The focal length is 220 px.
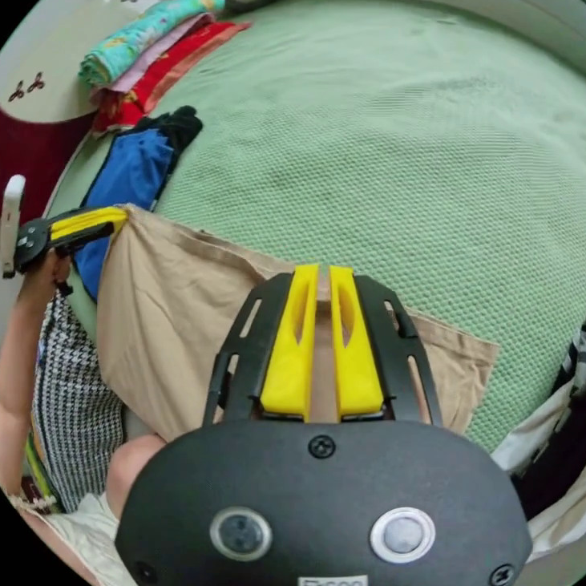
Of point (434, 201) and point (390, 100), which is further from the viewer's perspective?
point (390, 100)

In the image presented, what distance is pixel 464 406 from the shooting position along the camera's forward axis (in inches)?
5.80

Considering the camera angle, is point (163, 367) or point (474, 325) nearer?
point (474, 325)

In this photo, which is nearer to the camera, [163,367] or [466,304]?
[466,304]

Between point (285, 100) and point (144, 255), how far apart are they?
0.318 metres

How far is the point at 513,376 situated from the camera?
0.434 feet

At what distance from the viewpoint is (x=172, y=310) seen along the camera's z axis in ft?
0.899

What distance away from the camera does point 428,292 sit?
0.175m

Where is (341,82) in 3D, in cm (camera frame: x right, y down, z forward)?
(6.3, -33.9, 25.5)

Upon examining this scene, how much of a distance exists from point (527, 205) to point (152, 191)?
0.503 m

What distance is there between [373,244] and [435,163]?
12.6 cm

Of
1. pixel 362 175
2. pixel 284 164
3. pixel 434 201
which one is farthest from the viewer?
pixel 284 164

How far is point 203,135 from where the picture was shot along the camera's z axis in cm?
31.5

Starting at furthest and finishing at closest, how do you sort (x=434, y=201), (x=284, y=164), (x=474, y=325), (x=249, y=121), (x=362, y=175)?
1. (x=249, y=121)
2. (x=284, y=164)
3. (x=362, y=175)
4. (x=434, y=201)
5. (x=474, y=325)

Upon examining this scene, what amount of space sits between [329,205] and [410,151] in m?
0.120

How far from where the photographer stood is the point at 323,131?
0.240 metres

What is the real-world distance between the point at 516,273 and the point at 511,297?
0.026 meters

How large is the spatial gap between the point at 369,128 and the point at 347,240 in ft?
0.521

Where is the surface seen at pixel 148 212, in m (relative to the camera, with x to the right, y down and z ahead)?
(-0.217, -0.111, 0.285)

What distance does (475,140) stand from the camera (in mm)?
174

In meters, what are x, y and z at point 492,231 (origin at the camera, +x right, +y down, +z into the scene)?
(0.198, -0.059, 0.159)

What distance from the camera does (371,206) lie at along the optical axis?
20.6 cm

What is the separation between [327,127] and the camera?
9.44 inches
